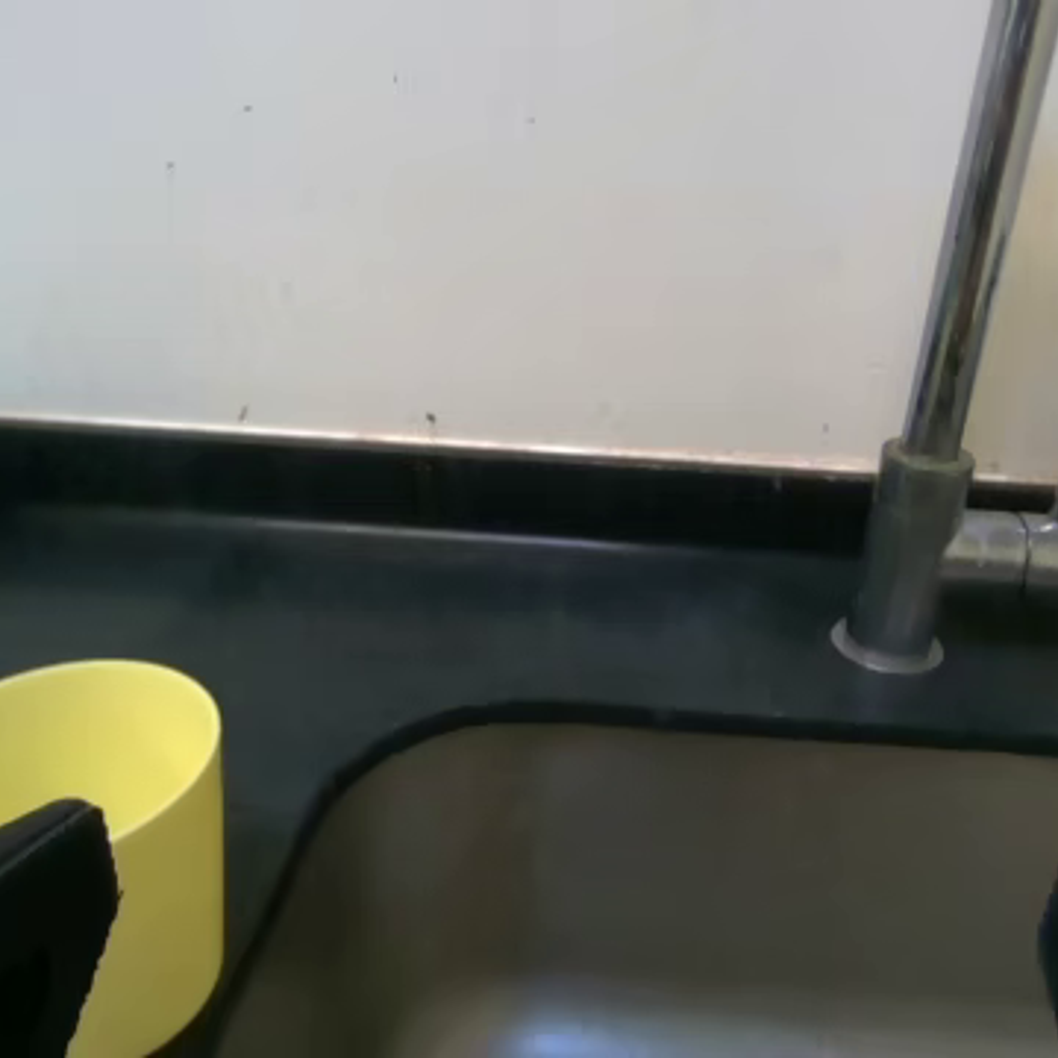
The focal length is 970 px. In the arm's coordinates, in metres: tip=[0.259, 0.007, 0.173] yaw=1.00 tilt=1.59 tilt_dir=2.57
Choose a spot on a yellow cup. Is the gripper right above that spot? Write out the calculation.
Yellow cup: at (89, 730)
Spot straight below the gripper: below the image
Error right in the image ≈ -0.137 m
Error up in the image ≈ 0.137 m
Image right, in the arm's axes = (cos(yaw), sin(yaw)) = (cos(1.00), sin(1.00)) = (0.540, 0.841)
Image up, in the arm's axes = (-sin(yaw), cos(yaw)) = (-0.841, 0.540)
Move = error right × image right + error up × image up = -0.137 × (0.540, 0.841) + 0.137 × (-0.841, 0.540) = (-0.189, -0.041) m
Goal = tip + move = (0.259, 0.007) + (-0.189, -0.041) = (0.070, -0.034) m
Length of the move = √((-0.189)² + (-0.041)²) = 0.193 m
Lined up (within 0.02 m)? 0.193 ≥ 0.02, so no
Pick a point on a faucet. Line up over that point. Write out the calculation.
Faucet: at (938, 542)
Spot straight below the gripper: below the image
Error right in the image ≈ 0.144 m
Error up in the image ≈ 0.281 m
Image right, in the arm's axes = (cos(yaw), sin(yaw)) = (cos(1.00), sin(1.00)) = (0.540, 0.841)
Image up, in the arm's axes = (-sin(yaw), cos(yaw)) = (-0.841, 0.540)
Move = error right × image right + error up × image up = 0.144 × (0.540, 0.841) + 0.281 × (-0.841, 0.540) = (-0.159, 0.273) m
Goal = tip + move = (0.259, 0.007) + (-0.159, 0.273) = (0.100, 0.280) m
Length of the move = √((-0.159)² + 0.273²) = 0.316 m
Lined up before moving (within 0.02 m)? 0.316 ≥ 0.02, so no
